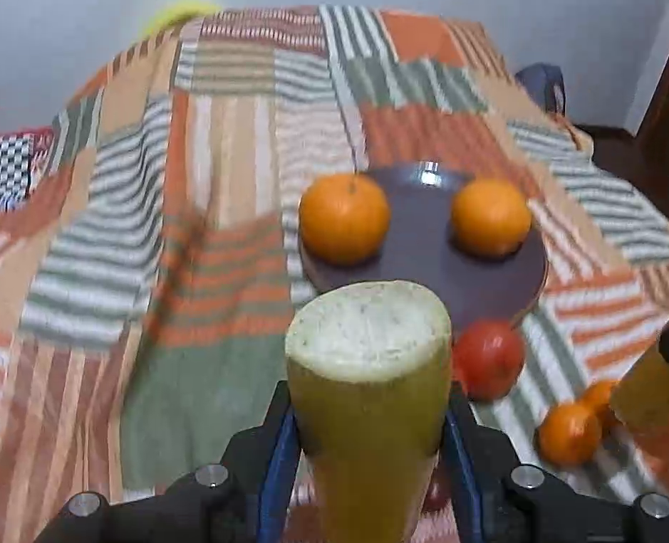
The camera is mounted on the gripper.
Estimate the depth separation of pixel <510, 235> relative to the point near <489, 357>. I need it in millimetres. The additional distance from the camera to pixel <510, 235>, beyond the point near <489, 357>, is 86 mm.
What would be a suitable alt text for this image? Robot gripper holding a greenish piece of produce over a patchwork cloth with orange fruit on a plate.
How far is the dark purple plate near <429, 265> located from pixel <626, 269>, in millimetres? Pixel <626, 269> lies at a distance from the dark purple plate near <429, 265> of about 187 mm.
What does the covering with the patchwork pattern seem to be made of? It seems to be made of woven fabric.
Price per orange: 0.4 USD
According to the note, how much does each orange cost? 0.4 USD
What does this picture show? A gripper holds a pale green, flat-topped object above a striped patchwork cloth with a dark plate and several round orange and red items.
